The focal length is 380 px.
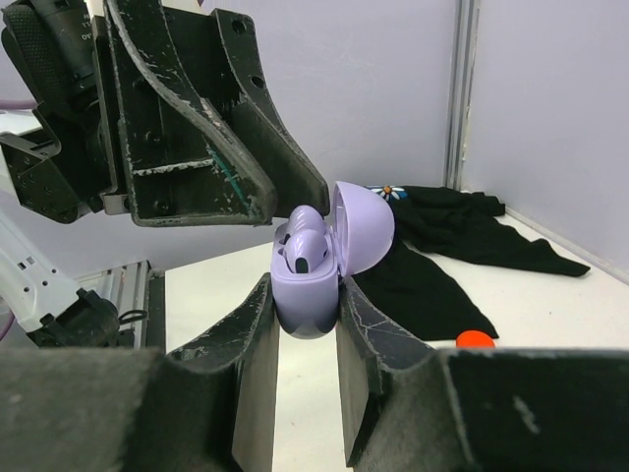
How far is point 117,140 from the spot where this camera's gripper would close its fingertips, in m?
0.108

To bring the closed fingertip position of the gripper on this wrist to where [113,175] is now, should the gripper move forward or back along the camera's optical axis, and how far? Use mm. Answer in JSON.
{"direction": "forward", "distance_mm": 27}

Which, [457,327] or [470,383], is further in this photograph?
[457,327]

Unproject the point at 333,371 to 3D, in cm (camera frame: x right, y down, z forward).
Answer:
(2.6, 18.0, 51.5)

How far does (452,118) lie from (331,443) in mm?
717

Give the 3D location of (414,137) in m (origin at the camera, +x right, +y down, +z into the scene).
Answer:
(0.224, -0.225, 0.860)

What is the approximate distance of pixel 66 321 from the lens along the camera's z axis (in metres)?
0.441

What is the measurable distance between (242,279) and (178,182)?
562 millimetres

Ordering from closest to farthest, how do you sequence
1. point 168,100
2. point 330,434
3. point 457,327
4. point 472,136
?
point 168,100, point 330,434, point 457,327, point 472,136

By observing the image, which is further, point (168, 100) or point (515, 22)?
point (515, 22)

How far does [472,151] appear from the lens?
87.0cm

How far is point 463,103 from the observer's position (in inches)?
32.76

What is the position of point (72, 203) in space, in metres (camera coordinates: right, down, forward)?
(-0.162, -0.023, 0.255)

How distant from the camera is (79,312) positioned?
453 mm

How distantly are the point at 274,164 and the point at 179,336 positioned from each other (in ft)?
1.702

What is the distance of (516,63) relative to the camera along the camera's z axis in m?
0.688

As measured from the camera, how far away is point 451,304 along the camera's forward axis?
0.580 meters

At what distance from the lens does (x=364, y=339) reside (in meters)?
0.084

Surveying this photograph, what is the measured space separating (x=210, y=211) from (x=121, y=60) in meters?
0.072

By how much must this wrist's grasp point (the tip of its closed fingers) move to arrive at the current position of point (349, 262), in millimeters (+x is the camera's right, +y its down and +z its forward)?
(12, -10, -36)

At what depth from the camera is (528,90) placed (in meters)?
0.681

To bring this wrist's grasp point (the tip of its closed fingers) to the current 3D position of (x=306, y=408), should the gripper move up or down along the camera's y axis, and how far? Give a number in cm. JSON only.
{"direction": "down", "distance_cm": 19.5}

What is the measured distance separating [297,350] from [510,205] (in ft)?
1.802

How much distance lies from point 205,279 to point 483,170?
636 mm

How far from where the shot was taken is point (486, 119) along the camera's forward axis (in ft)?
2.614

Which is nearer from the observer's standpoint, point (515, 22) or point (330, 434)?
point (330, 434)

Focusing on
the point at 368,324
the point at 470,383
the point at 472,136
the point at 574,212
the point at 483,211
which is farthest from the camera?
the point at 472,136
